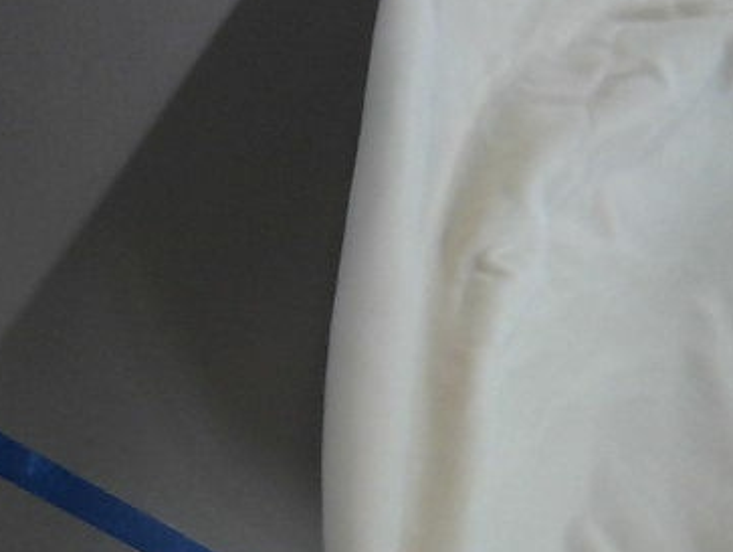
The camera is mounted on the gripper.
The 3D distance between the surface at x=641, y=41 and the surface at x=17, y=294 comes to 19.6 cm.
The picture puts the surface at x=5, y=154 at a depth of 22.6 cm.
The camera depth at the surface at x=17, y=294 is 23.2 cm.
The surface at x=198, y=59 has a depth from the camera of 24.3 cm.
